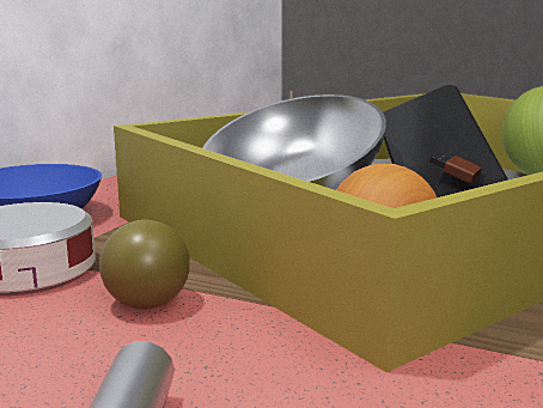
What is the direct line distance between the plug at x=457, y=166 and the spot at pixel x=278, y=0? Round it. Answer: Around 50 cm
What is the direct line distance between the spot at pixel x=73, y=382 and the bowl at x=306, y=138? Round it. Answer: Around 31 cm
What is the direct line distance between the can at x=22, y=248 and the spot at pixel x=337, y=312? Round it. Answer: Around 19 cm
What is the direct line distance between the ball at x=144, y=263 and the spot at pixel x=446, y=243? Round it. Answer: Around 15 cm
